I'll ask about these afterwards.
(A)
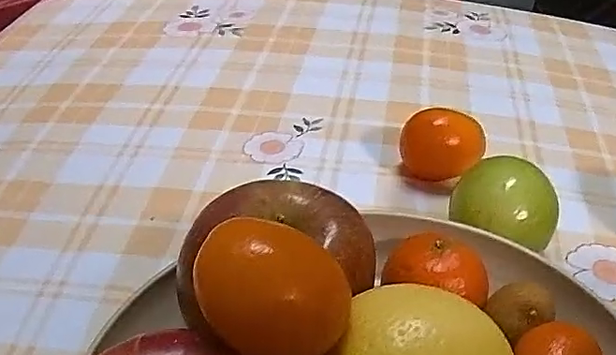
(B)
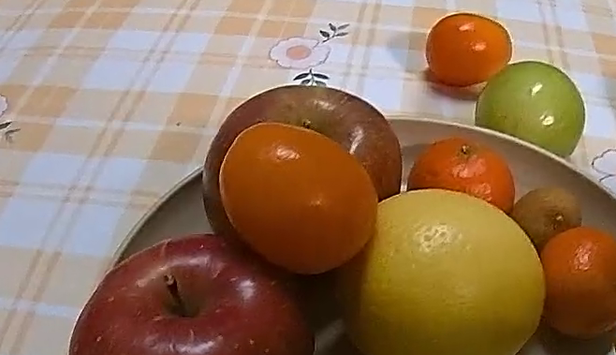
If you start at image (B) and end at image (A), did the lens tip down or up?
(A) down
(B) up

(B) up

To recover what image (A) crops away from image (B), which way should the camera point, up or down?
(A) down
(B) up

(A) down

